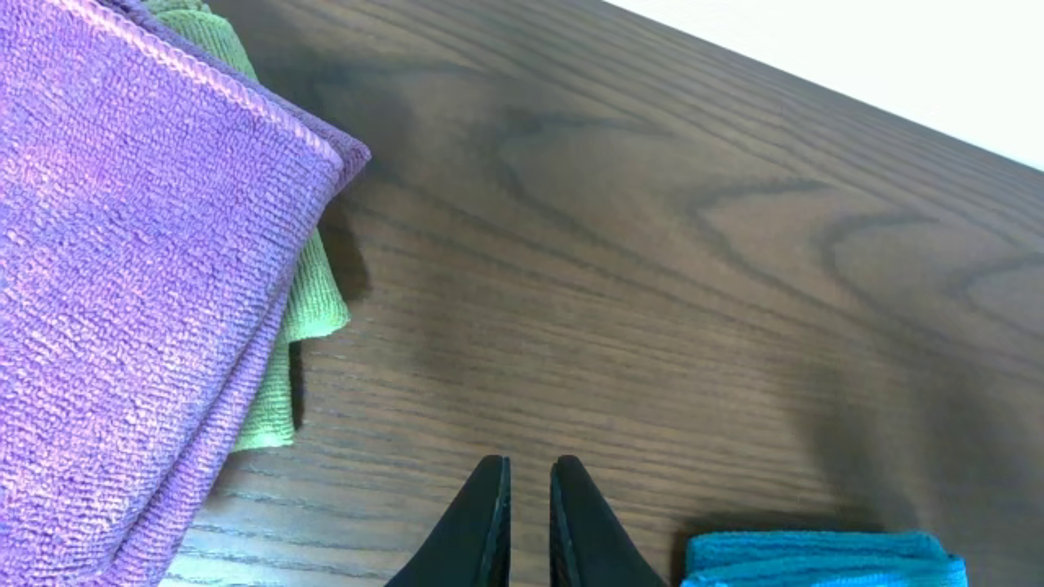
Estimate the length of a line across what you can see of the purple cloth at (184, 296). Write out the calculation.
True size ≈ 13.0 cm
Opposite edges: (184, 44), (184, 532)
Apparent size = 532 − 44 = 488 px
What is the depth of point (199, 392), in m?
0.131
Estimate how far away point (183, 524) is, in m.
0.149
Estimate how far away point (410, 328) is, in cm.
22.7
